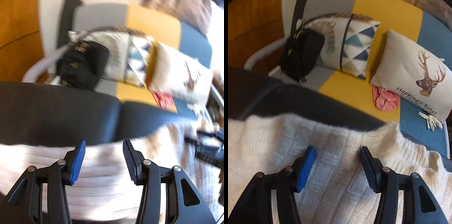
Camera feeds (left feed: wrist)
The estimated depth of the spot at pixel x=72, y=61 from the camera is 48 centimetres.
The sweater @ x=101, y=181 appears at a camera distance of 12 centimetres.
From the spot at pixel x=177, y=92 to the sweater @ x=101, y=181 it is 66 centimetres.
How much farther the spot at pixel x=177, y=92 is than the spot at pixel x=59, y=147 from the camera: 42 centimetres.
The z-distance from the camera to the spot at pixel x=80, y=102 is 23 centimetres.
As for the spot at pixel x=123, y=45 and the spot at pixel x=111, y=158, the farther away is the spot at pixel x=123, y=45.
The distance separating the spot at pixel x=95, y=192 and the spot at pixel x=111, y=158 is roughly 5 centimetres.
